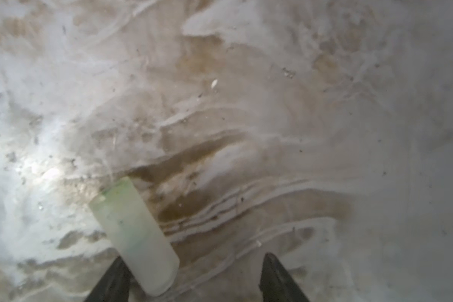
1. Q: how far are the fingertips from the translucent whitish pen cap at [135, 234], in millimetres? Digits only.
27
